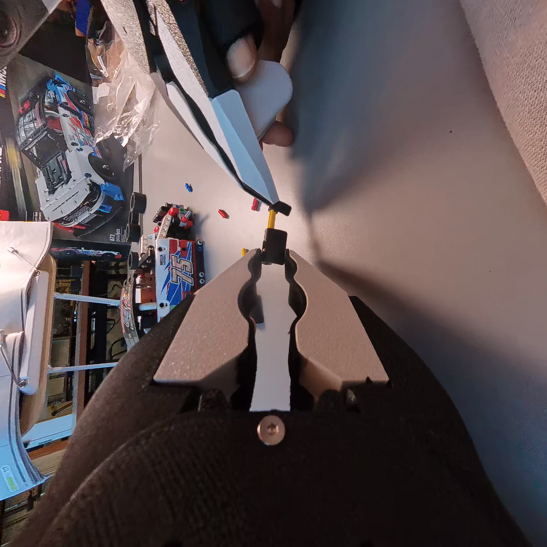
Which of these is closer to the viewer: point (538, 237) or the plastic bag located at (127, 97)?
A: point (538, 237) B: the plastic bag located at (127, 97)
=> A
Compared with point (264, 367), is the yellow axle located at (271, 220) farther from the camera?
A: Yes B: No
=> B
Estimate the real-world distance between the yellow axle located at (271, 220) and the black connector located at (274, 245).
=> 0.019 metres.
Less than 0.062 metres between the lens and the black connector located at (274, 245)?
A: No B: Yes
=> A
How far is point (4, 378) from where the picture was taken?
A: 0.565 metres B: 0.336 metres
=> B
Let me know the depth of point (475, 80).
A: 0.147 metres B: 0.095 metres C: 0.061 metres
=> B
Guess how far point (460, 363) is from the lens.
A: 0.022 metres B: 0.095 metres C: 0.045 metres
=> B
